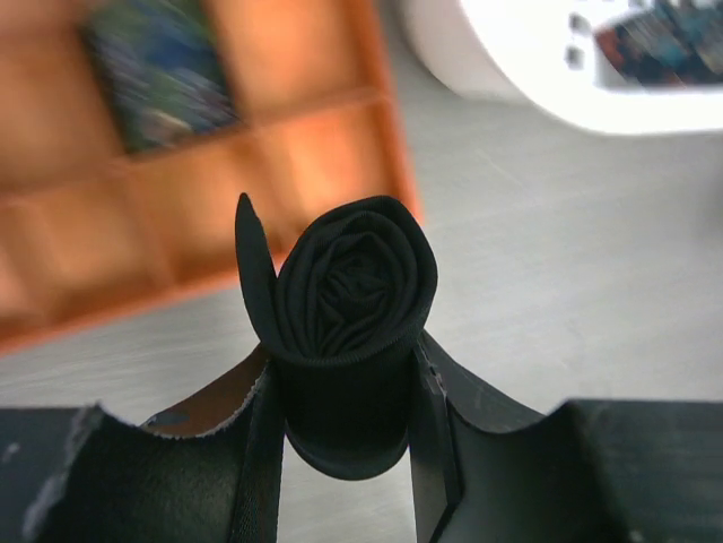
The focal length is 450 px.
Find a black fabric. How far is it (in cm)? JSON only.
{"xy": [340, 317], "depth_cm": 12.2}
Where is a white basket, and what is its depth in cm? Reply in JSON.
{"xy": [508, 50], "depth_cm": 18.0}
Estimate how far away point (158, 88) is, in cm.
23.3
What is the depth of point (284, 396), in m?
0.108
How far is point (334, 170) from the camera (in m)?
0.329
